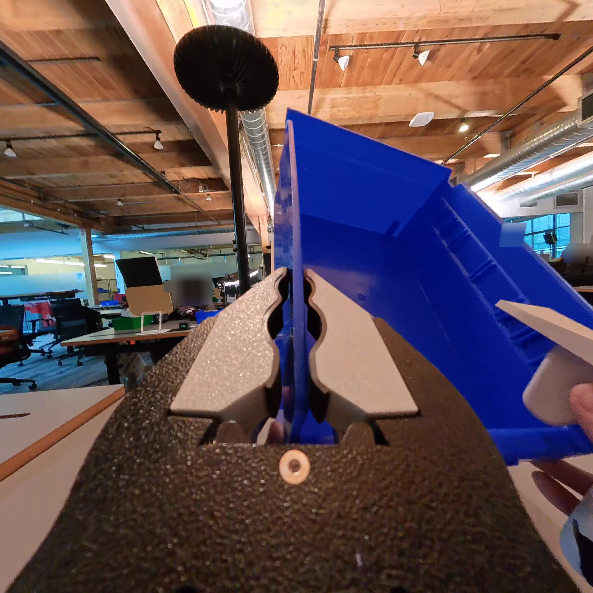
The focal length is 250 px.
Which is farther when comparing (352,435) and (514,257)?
(514,257)

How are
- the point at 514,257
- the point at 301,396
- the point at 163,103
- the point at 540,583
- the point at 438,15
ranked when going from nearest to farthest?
the point at 540,583 < the point at 301,396 < the point at 514,257 < the point at 438,15 < the point at 163,103

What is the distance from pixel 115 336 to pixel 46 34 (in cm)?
287.3

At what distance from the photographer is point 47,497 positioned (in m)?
0.414

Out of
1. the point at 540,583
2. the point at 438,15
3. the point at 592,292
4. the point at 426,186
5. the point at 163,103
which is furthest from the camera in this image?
the point at 163,103

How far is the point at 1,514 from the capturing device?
0.388m

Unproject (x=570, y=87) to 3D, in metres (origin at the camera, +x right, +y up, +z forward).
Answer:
(3.525, 2.694, 3.203)

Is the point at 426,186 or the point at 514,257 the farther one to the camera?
the point at 426,186

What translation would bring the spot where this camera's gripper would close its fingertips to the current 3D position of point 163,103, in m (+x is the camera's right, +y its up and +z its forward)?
(-1.668, 2.410, 2.975)

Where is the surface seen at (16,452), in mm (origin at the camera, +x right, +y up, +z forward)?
(-564, -316, 502)

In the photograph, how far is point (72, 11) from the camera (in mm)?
1899

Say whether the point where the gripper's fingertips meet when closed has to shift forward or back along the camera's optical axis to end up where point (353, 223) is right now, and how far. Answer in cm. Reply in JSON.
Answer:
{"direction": "forward", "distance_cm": 17.6}

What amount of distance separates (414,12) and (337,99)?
4.245 feet

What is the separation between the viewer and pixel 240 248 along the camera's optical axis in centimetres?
105.0

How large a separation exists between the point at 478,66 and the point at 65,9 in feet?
13.611

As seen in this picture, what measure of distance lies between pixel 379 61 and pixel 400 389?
3.959 m

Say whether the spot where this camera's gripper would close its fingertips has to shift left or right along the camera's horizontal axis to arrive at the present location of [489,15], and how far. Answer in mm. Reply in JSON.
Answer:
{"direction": "right", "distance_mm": 1575}

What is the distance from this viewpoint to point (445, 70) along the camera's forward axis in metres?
3.013

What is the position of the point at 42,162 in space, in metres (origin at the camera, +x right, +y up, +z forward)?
(-4.361, 2.293, 4.271)

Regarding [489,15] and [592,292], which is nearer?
[489,15]

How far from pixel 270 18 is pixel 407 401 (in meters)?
2.896

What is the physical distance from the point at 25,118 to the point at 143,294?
3.327m

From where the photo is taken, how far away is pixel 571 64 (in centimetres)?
230.6

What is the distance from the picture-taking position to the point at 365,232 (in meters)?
0.329

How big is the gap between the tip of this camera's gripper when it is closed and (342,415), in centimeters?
9.7

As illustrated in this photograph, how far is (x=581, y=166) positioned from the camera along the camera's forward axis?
483.7 centimetres

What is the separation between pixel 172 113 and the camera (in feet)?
10.386
